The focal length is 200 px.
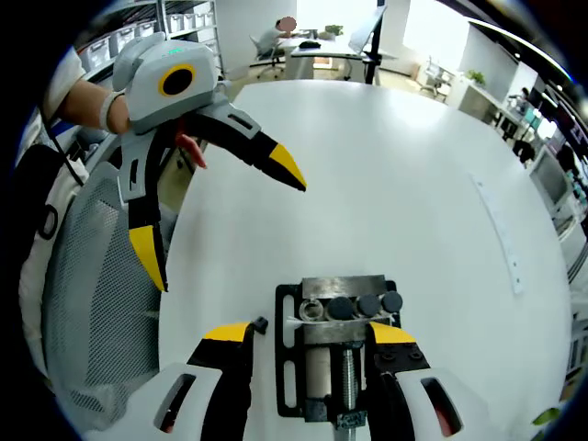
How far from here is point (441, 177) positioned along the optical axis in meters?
0.302

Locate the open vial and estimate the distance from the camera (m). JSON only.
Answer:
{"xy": [312, 310], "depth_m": 0.158}

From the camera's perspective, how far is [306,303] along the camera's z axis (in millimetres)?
159

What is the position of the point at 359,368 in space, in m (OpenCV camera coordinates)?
(0.053, 0.127, 0.144)

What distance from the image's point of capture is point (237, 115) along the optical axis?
0.152 meters

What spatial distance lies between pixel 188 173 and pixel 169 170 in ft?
0.864

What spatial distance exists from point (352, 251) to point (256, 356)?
167mm

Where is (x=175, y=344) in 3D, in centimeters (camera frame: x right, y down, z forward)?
(-15.7, 13.8, 17.5)

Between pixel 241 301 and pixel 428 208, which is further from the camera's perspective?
pixel 428 208

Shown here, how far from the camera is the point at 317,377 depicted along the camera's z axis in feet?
0.482

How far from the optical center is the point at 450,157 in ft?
1.111

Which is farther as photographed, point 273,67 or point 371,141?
point 273,67

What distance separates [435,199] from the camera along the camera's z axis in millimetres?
276

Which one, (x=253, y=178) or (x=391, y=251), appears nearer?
(x=391, y=251)

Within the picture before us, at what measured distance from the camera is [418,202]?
27.1cm

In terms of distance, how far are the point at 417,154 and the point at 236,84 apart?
360.5 centimetres

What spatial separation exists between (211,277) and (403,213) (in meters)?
0.279

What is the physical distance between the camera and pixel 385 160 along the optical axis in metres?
0.317
